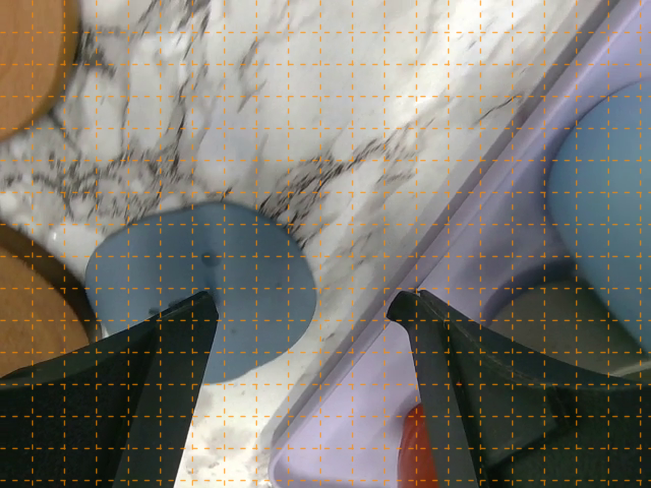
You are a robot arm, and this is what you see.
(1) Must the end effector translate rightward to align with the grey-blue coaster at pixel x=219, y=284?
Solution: No
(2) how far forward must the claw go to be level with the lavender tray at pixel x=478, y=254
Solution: Roughly 0.015 meters.
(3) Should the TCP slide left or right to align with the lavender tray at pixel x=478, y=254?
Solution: Right, that's it.
